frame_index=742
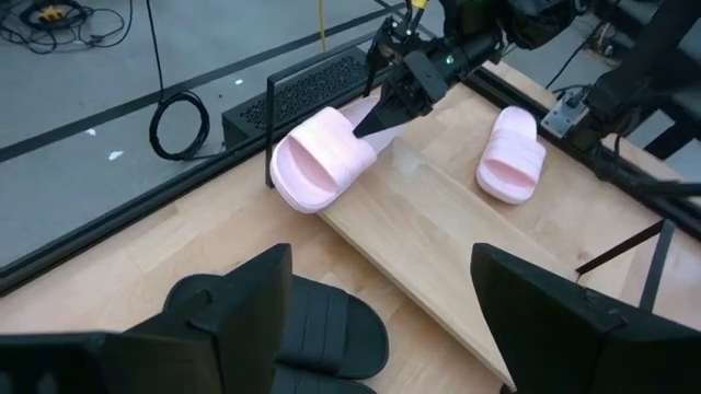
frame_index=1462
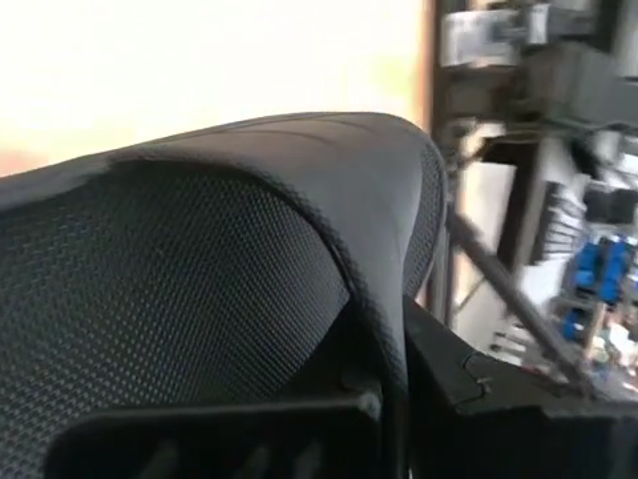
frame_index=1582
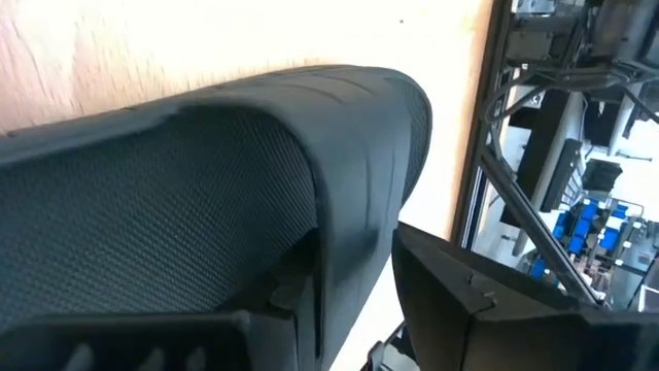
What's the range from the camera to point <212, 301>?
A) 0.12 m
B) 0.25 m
A
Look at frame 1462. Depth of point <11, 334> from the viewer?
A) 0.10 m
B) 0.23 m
A
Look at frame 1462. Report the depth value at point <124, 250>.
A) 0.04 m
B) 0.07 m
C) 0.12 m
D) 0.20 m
C
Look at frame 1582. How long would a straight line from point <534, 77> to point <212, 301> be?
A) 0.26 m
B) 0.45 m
B
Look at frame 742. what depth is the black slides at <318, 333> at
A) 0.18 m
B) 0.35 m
B
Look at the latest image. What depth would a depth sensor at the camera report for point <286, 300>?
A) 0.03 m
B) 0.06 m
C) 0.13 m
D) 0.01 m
B
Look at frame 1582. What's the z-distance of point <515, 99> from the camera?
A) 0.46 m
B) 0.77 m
A
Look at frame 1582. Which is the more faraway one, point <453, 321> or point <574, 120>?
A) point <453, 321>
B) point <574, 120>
B
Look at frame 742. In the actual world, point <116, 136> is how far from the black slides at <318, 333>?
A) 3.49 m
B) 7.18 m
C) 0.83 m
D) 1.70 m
D
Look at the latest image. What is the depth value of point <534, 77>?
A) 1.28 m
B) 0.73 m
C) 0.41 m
C
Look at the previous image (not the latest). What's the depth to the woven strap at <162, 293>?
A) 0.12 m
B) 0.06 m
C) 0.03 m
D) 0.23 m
A
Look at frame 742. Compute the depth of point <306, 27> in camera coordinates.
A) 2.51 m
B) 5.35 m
A
